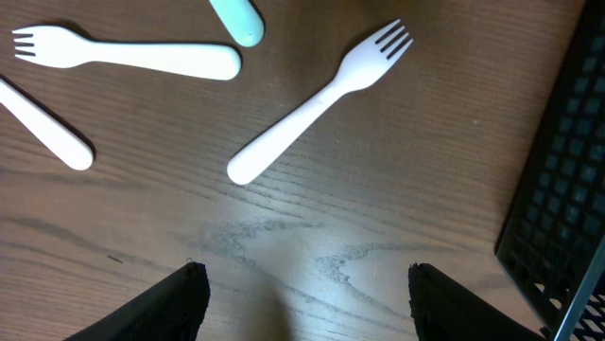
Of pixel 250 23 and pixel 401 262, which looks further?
pixel 401 262

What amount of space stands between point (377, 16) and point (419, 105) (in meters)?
0.066

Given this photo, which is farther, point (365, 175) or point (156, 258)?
point (156, 258)

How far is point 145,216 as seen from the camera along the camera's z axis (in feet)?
0.806

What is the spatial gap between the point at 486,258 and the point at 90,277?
333 mm

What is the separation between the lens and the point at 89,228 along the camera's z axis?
0.251 m

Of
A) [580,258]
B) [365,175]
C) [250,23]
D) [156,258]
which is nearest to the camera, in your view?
[580,258]

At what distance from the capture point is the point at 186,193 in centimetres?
23.9

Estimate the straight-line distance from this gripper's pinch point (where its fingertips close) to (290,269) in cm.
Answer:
16.5

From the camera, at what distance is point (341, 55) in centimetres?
20.9

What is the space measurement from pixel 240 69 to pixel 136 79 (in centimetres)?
7.6

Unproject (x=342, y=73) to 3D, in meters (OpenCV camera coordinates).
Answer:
(0.025, -0.066, 0.207)

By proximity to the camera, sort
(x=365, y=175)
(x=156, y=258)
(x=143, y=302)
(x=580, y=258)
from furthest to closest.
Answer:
(x=156, y=258) → (x=365, y=175) → (x=580, y=258) → (x=143, y=302)

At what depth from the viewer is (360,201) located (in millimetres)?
236

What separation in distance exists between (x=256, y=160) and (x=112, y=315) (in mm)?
169

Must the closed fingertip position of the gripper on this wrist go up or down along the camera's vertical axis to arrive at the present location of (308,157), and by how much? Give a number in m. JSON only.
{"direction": "up", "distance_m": 0.044}

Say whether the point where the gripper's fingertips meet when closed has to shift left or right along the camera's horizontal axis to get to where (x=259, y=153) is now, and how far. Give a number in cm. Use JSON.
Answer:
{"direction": "left", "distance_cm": 3.3}

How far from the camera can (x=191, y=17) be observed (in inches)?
8.10

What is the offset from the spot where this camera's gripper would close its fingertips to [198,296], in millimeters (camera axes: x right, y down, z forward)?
(-33, 6, 2)

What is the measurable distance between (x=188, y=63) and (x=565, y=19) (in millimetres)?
251

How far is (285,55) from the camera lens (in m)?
0.210

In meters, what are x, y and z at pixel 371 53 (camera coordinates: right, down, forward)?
(0.043, -0.077, 0.200)

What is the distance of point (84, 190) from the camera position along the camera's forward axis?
242 millimetres

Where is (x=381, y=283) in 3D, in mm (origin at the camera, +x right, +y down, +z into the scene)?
(63, 93, 254)

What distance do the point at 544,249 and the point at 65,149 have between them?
33.9cm

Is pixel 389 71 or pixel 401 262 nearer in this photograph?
pixel 389 71

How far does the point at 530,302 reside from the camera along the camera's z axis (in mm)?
189
